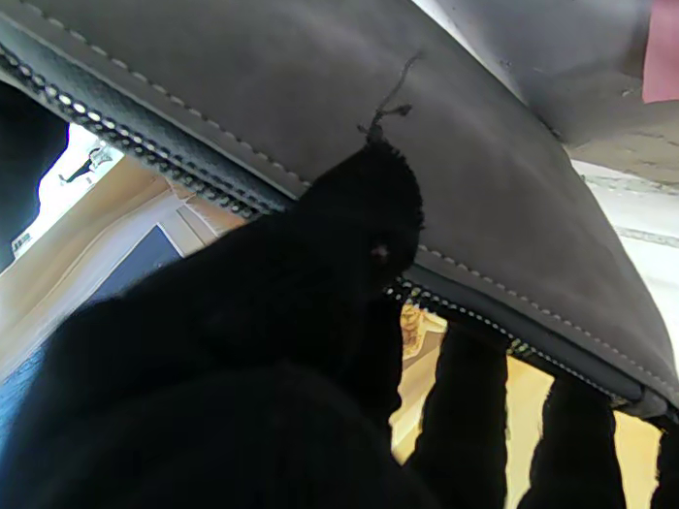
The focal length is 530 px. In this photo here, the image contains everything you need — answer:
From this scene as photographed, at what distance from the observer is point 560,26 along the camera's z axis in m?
0.18

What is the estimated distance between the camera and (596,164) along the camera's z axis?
0.24 meters

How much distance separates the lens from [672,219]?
22.8cm

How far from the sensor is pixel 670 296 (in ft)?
0.96

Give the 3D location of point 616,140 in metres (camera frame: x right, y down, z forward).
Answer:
(0.118, -0.049, 0.211)

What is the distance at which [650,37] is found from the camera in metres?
0.15

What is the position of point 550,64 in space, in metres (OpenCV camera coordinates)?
(0.087, -0.078, 0.206)

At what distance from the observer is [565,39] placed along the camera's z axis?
188mm

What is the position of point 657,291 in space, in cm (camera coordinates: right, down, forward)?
(19.4, 2.3, 29.9)

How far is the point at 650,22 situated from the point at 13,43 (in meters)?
0.17

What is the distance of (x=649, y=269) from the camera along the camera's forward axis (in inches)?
11.21

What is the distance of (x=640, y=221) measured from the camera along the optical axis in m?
0.25

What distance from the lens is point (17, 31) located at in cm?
9.7
